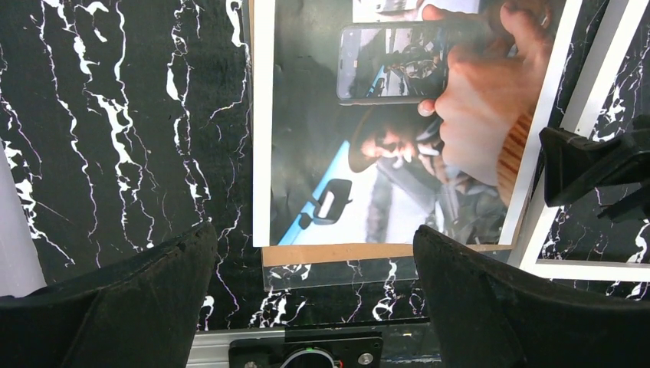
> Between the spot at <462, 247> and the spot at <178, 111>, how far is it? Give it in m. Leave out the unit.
0.272
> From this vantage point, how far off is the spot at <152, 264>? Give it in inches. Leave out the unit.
3.6
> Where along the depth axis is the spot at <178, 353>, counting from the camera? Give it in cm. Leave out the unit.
10.8
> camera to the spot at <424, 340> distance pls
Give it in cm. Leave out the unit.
45.2
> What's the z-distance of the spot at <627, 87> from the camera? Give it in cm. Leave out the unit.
34.8
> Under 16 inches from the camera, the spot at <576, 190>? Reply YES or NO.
YES
